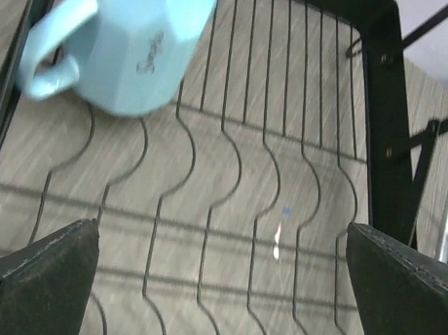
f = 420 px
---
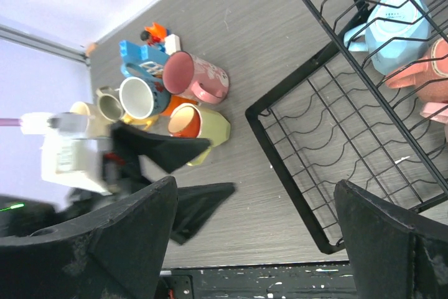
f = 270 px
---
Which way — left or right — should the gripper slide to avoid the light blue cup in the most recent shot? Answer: Left.
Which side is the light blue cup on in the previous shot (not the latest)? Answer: Left.
